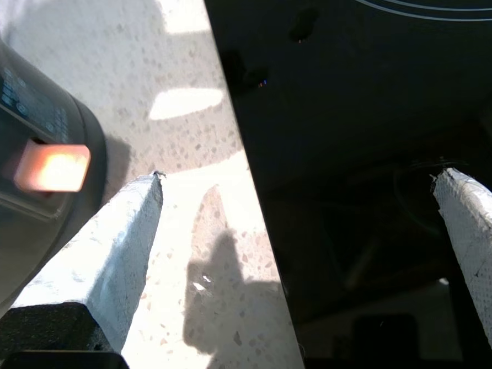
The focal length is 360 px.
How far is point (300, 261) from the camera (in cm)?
13.3
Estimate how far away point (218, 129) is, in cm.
16.4
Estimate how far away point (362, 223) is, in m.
0.132
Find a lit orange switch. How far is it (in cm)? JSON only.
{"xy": [52, 166], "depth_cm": 13.6}
